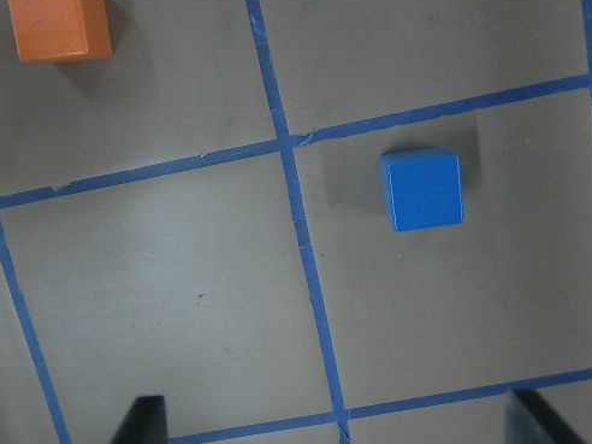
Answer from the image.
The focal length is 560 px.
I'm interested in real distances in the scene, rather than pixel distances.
A straight line from the spot at pixel (568, 195) to the spot at pixel (214, 119) would be 279 mm long.
The spot at pixel (382, 437) appears at a camera distance of 489 mm.
The spot at pixel (252, 241) appears at a camera distance of 451 mm.
The spot at pixel (373, 87) appears at a camera distance of 418 mm.
The straight-line distance between the spot at pixel (252, 241) and the spot at pixel (382, 437) is 206 mm.
From where the picture was taken, the spot at pixel (568, 195) is about 433 mm away.
